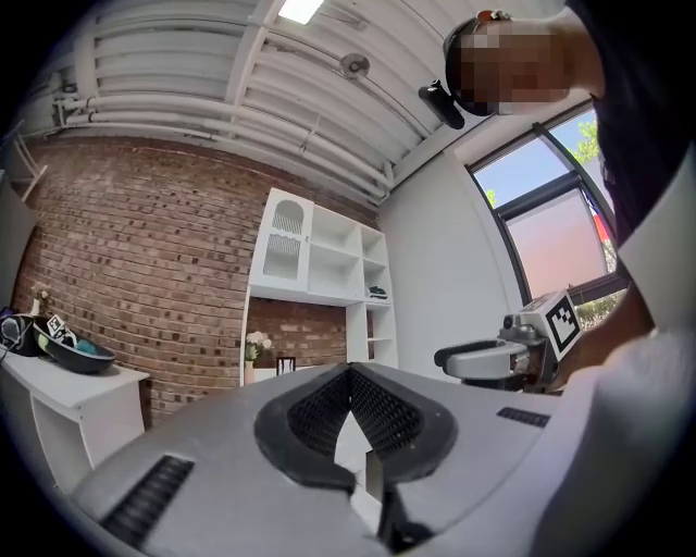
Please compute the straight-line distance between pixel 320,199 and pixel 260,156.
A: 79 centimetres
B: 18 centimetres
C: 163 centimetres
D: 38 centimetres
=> A: 79 centimetres
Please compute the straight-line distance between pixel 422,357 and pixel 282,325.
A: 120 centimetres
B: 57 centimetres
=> A: 120 centimetres
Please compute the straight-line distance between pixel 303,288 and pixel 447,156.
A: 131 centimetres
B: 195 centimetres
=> B: 195 centimetres
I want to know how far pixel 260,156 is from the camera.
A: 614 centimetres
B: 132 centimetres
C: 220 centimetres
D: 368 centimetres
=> B: 132 centimetres
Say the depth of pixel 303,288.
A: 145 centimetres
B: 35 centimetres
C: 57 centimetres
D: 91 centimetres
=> D: 91 centimetres
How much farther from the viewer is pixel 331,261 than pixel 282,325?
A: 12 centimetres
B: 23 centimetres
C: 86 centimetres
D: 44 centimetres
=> B: 23 centimetres
